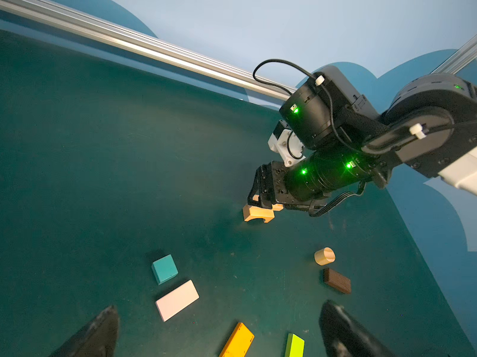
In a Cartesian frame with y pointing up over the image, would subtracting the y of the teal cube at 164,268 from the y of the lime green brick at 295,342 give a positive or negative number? negative
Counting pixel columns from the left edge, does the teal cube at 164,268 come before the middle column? yes
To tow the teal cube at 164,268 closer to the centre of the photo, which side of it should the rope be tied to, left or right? right
